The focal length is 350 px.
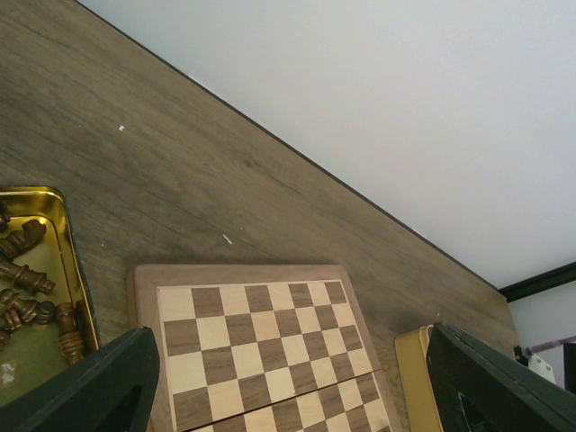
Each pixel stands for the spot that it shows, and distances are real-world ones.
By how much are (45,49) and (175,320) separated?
0.356 metres

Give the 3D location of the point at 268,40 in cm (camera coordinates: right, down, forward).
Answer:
(-3.4, -26.3, 51.6)

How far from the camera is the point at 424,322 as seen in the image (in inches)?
23.48

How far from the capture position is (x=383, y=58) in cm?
51.8

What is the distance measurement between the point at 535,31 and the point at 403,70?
0.172m

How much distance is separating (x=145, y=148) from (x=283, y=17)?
26.7 cm

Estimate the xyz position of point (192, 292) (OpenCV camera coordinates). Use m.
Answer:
(-0.096, 0.070, 0.340)

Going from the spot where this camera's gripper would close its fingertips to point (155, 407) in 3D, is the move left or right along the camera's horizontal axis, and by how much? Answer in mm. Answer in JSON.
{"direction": "left", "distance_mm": 107}

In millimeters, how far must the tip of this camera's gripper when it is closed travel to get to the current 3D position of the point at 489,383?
47

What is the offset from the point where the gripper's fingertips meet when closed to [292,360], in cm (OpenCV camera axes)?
(0.0, 11.4, 27.4)

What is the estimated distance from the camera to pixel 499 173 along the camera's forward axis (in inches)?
25.46

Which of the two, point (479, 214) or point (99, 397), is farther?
point (479, 214)

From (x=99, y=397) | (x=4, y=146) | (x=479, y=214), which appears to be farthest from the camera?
(x=479, y=214)

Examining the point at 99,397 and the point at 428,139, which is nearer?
the point at 99,397

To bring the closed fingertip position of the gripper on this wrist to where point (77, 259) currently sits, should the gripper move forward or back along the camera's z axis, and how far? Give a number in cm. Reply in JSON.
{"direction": "forward", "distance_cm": 17.0}

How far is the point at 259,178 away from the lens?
1.723ft

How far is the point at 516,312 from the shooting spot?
878mm

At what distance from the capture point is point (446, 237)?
79.0cm

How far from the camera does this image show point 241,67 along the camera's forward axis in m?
0.552

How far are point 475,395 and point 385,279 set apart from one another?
536 mm

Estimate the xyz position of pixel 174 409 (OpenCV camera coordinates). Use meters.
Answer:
(-0.094, 0.151, 0.279)

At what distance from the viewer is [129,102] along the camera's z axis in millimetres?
445

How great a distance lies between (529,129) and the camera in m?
0.575

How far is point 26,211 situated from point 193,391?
207 millimetres

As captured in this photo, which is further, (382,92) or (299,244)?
(382,92)

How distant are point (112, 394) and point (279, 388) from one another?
302 mm

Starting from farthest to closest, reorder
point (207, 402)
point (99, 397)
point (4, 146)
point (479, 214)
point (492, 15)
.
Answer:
point (479, 214) → point (492, 15) → point (4, 146) → point (207, 402) → point (99, 397)
